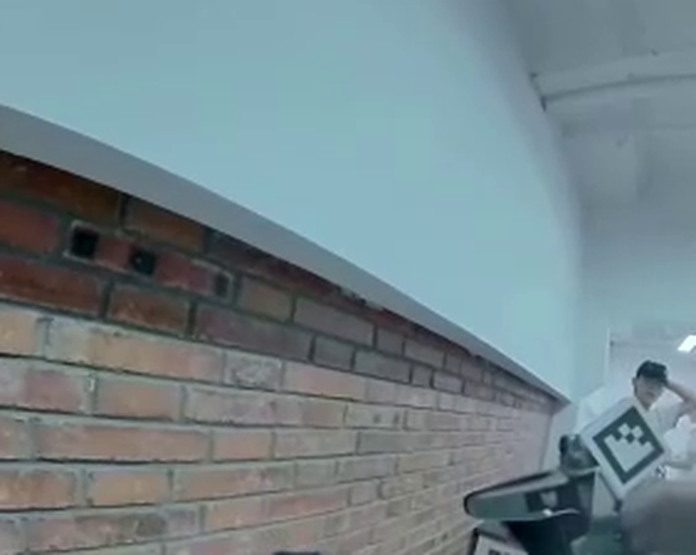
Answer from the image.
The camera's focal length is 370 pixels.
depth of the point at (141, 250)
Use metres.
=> 0.430 m
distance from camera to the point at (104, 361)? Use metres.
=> 0.373 m
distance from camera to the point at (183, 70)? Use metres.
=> 0.345 m
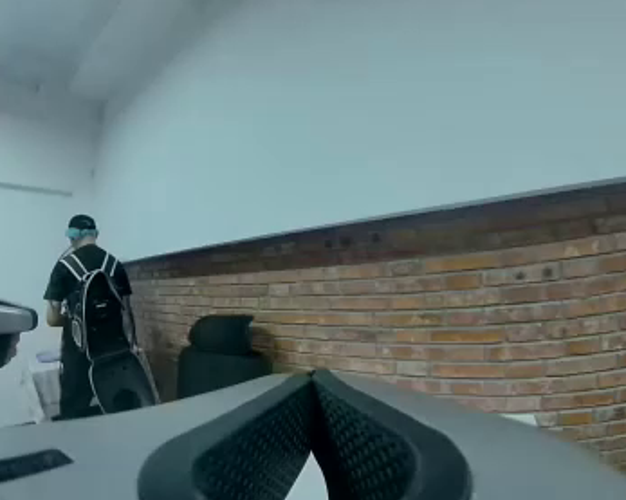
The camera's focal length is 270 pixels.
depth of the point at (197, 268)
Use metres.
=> 1.499 m
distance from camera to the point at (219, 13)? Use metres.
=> 1.294 m
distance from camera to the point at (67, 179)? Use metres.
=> 2.097 m
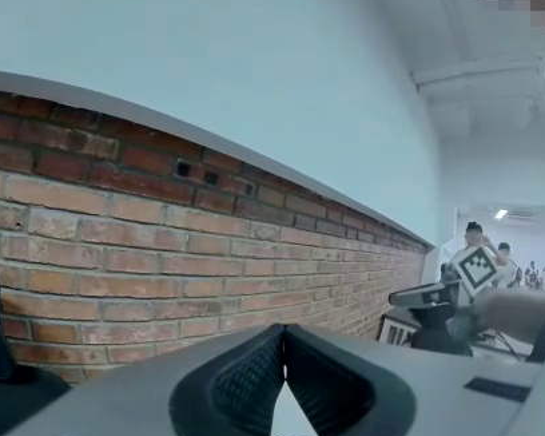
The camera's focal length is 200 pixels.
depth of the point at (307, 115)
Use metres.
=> 0.532 m
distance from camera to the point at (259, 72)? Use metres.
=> 0.423 m
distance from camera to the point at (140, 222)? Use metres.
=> 0.412 m
